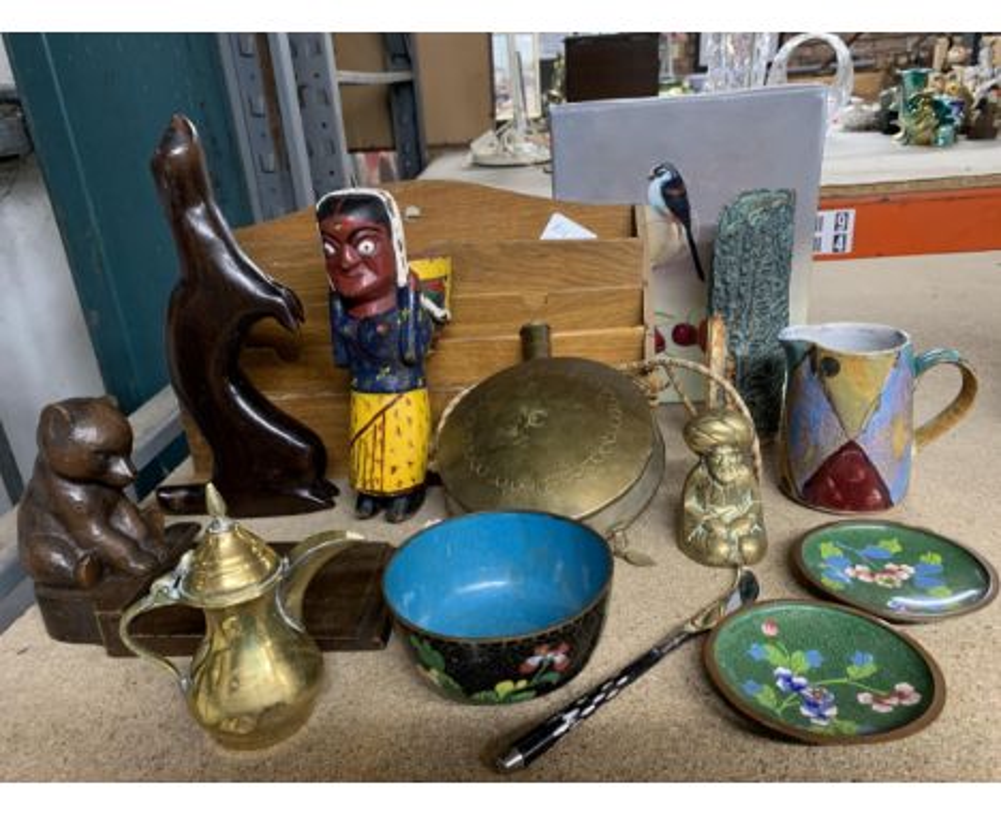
The green cloisonné dish at x=824, y=672 and the dark wood abstract sculpture at x=212, y=351: how much farther off is the second one, in centimetres? Round it.
15 cm
I'd like the distance from the camera to the engraved brass lidded bowl at x=552, y=441. Use centimetres. Round it.
72 cm
Can you tell if point x=584, y=448 is closer to the camera than the brass coffee pot at x=244, y=629? Yes or no?
no
Depth to the blue cloisonné bowl at x=499, y=602, please. Use centimetres. Round it.
67 cm
whats closer to the camera point x=798, y=152 or point x=736, y=490
point x=736, y=490
Could you work out the distance between the painted wooden figure at x=377, y=347 and the blue cloisonné bowl at x=499, y=602, in centimetres? Round it.
18 cm
Find the distance between the painted wooden figure at x=377, y=347 and the camera. Use centimetres. Round it.
74 cm
What's the distance from my viewpoint to point x=454, y=548, in centimetres? Round it.
67 cm
